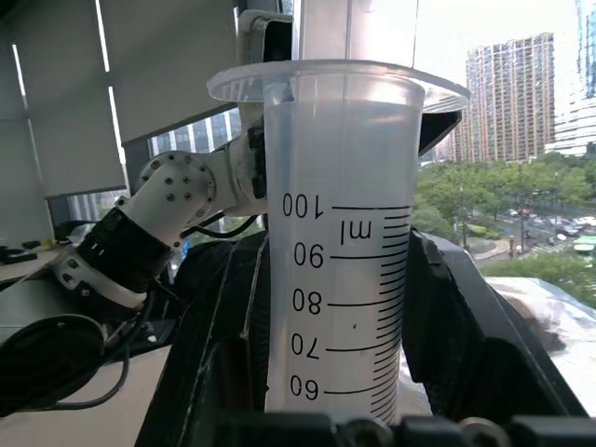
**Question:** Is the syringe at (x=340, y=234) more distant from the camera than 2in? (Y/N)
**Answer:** Y.

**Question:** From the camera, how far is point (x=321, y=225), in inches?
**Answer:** The z-distance from the camera to point (x=321, y=225) is 3.1in.

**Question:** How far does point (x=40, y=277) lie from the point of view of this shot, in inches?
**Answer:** Point (x=40, y=277) has a depth from the camera of 10.6in.

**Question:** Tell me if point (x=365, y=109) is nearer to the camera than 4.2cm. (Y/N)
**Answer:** N.

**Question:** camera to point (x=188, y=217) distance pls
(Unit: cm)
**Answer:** Point (x=188, y=217) lies at roughly 27.5cm from the camera.

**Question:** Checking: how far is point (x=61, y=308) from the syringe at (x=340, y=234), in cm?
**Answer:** distance from point (x=61, y=308) to the syringe at (x=340, y=234) is roughly 25.3cm

